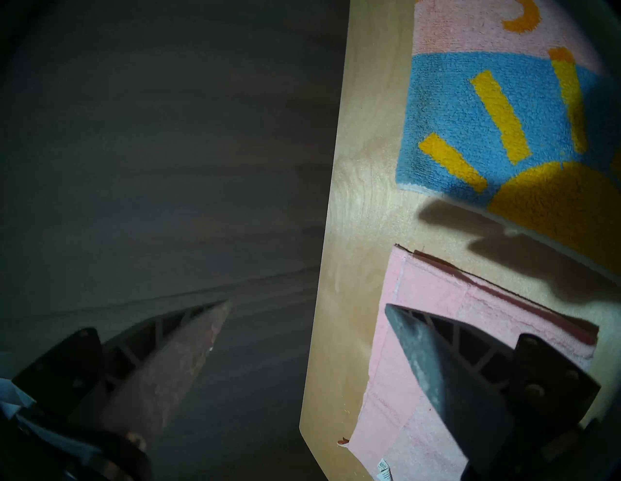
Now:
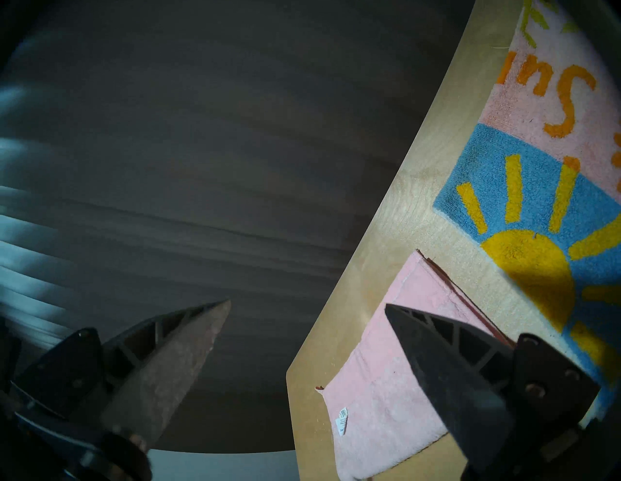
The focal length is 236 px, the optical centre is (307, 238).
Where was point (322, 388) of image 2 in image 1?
[346, 441]
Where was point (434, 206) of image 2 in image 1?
[398, 181]
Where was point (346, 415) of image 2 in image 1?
[388, 467]
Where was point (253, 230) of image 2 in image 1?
[203, 284]
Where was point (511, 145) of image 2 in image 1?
[471, 63]
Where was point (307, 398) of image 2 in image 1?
[334, 453]
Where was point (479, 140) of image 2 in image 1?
[425, 74]
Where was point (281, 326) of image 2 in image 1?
[276, 371]
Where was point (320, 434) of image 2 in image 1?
out of view
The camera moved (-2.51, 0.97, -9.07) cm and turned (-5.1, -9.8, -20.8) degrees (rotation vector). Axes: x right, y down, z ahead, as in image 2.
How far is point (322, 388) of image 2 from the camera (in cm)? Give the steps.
In image 1: (346, 441)
Lens distortion: too large to triangulate
Estimated depth ≈ 47.2 cm
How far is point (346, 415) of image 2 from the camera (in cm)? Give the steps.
In image 1: (388, 467)
Lens distortion: too large to triangulate
Estimated depth ≈ 35.7 cm
